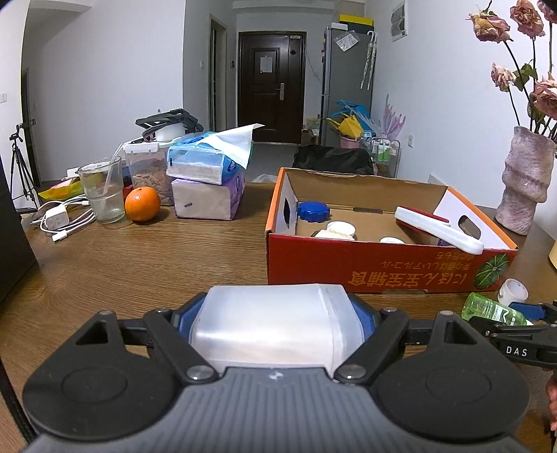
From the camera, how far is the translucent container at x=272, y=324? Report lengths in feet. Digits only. 0.3
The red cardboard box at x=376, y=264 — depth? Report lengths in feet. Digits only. 0.8
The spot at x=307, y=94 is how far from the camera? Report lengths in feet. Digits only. 13.2
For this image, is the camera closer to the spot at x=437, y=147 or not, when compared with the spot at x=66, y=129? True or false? True
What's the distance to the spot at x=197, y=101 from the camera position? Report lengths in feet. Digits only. 8.6
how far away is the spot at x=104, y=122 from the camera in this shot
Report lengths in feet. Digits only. 7.5
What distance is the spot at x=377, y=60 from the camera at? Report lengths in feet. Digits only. 7.1
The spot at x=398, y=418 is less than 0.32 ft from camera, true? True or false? True
